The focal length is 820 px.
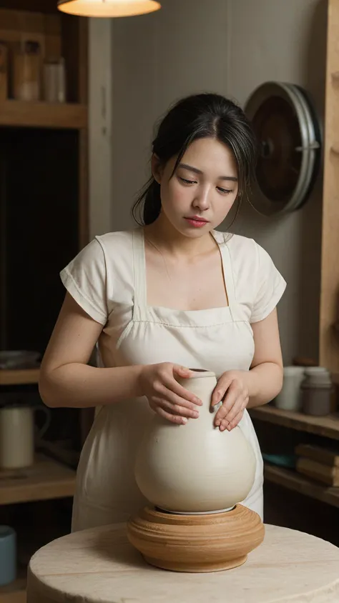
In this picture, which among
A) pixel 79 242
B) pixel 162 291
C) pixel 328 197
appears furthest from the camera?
pixel 79 242

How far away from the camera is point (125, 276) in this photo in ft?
5.00

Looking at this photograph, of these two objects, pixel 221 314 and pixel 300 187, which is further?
pixel 300 187

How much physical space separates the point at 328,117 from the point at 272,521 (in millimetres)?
1257

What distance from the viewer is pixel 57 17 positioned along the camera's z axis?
3.58 m

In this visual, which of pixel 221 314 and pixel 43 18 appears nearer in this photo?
pixel 221 314

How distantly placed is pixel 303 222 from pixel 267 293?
1024 millimetres

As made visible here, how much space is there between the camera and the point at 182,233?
1.51m

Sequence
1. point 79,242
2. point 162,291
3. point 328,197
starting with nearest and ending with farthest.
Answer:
point 162,291, point 328,197, point 79,242

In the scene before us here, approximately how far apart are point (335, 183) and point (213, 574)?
145 cm

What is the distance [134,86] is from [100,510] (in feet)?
7.89

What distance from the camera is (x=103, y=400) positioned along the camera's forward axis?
1438mm

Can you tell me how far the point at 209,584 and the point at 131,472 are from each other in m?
0.38

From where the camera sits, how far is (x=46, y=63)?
3461 millimetres

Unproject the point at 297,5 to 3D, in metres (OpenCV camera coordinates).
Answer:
(0.40, -0.93, 2.57)

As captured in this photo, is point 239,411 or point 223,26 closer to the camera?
point 239,411

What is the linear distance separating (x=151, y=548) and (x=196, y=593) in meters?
0.10

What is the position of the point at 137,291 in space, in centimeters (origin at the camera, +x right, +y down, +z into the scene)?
(-6, -2, 152)

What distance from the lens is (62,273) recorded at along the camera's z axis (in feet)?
5.01

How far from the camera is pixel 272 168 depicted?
103 inches

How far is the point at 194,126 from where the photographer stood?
144cm

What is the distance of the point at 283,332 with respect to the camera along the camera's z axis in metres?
2.72

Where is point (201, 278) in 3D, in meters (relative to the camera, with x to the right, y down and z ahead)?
(0.06, -0.04, 1.57)
